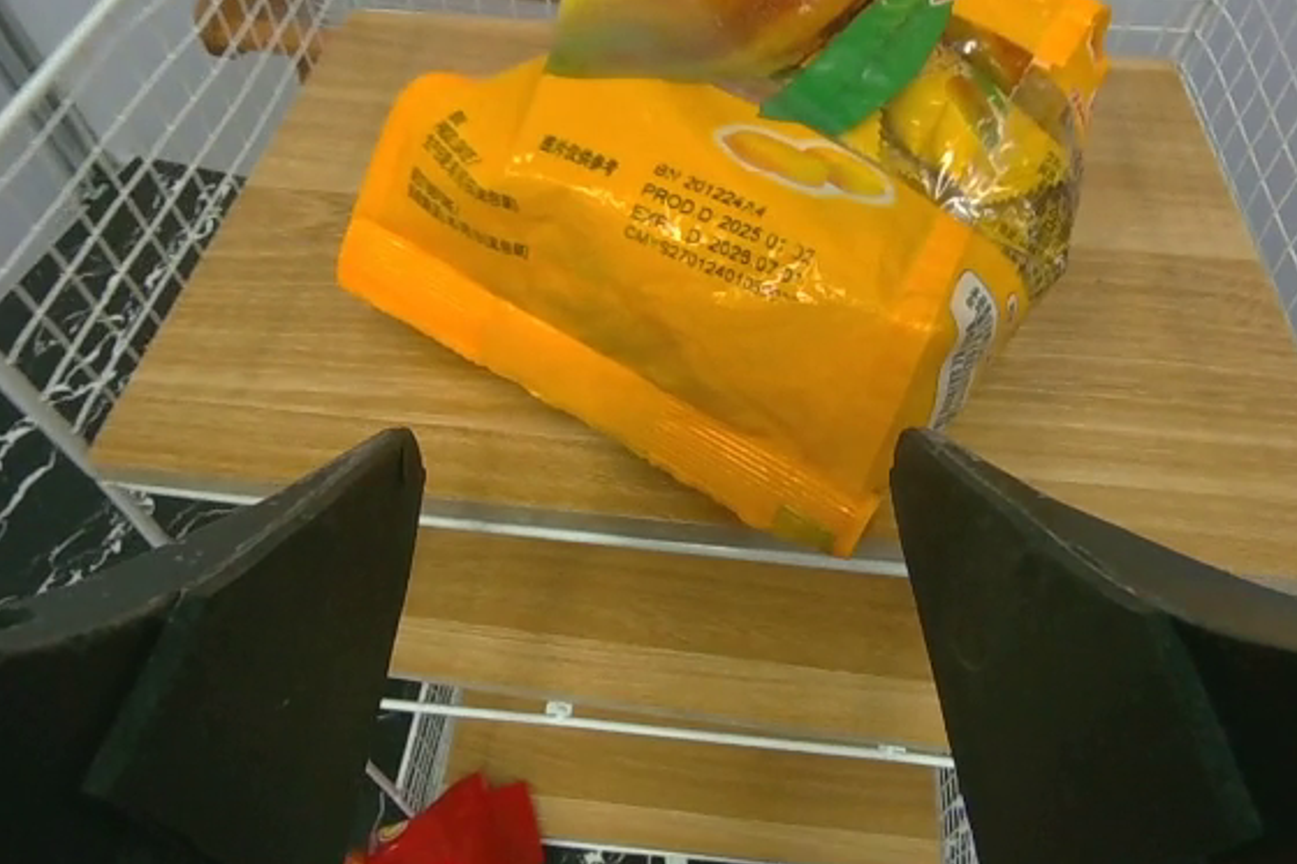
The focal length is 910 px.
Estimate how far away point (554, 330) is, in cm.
18.7
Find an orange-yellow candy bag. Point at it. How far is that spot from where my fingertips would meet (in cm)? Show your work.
Where the fingertips would meet: pixel (647, 448), depth ≈ 14.9 cm
Orange-yellow candy bag: pixel (737, 286), depth ≈ 16.2 cm
Ahead = object depth - fingertip depth = 16.2 - 14.9 = 1.3 cm
Right of the fingertips ≈ 1.6 cm
Down from the fingertips ≈ -2.7 cm
Total distance = √(ahead² + right² + down²) = √(1.3² + 1.6² + (-2.7)²) = 3.4 cm
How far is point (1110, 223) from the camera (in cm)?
25.5
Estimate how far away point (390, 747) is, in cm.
55.4
